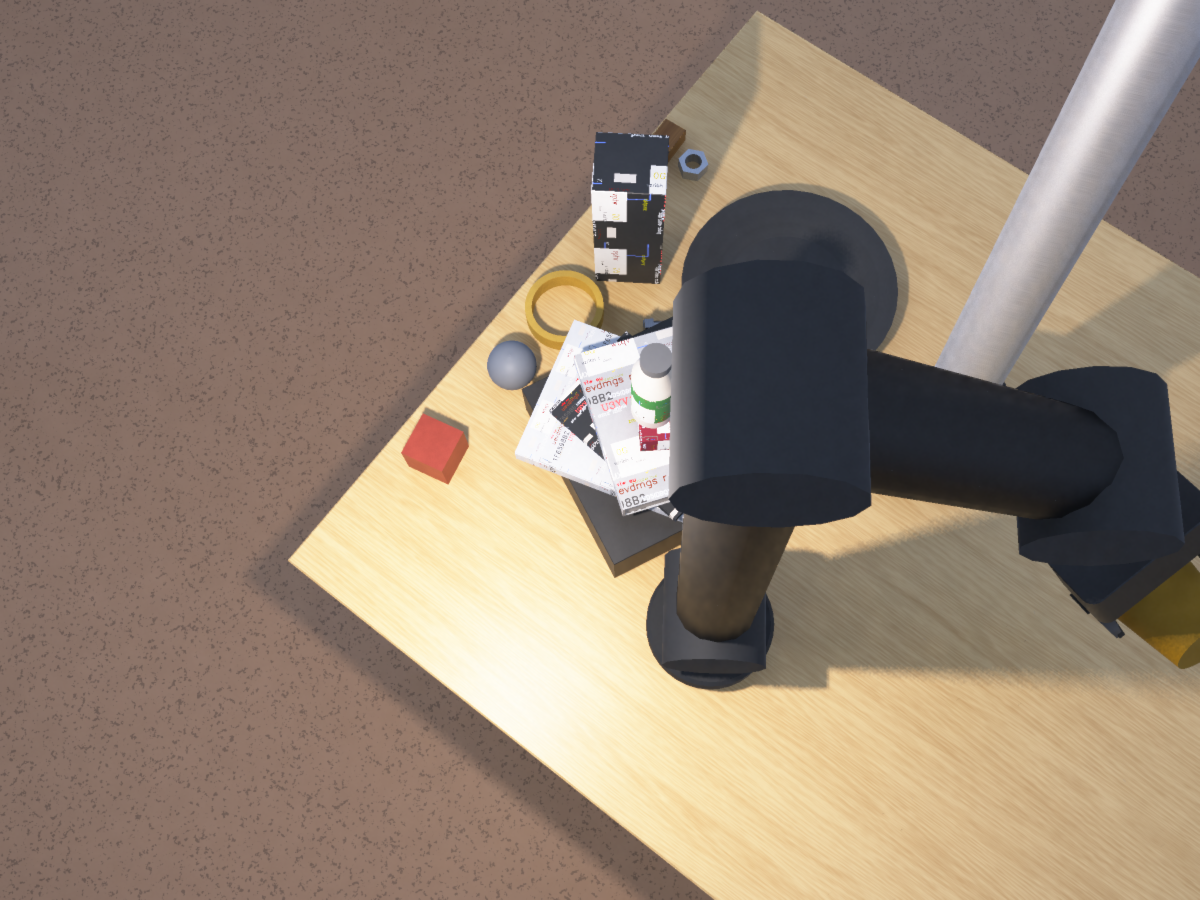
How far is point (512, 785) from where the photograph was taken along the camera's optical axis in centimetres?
201.8

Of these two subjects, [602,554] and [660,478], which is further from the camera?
[602,554]

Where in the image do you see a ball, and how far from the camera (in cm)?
[511,365], 133.7 cm

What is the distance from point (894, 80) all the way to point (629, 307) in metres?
1.301

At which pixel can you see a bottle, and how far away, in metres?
(652, 386), 1.105 metres

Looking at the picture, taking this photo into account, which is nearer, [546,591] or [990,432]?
[990,432]

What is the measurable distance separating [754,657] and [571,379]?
358 mm

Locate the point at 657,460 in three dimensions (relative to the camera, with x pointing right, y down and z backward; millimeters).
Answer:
(59, 11, -1227)

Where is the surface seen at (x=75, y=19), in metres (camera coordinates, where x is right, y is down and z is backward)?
(-1.105, -0.907, -2.517)

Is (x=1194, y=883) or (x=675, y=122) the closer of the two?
(x=1194, y=883)

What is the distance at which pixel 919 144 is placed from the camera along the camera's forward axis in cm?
147.7

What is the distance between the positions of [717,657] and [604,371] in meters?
0.323

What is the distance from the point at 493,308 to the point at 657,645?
1.170 metres

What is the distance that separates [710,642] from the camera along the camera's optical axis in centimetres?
114.7

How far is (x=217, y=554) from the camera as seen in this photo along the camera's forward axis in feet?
7.059

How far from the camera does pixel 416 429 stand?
51.94 inches

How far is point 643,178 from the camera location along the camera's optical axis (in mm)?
1233

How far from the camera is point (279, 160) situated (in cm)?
240.2

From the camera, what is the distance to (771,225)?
4.713ft
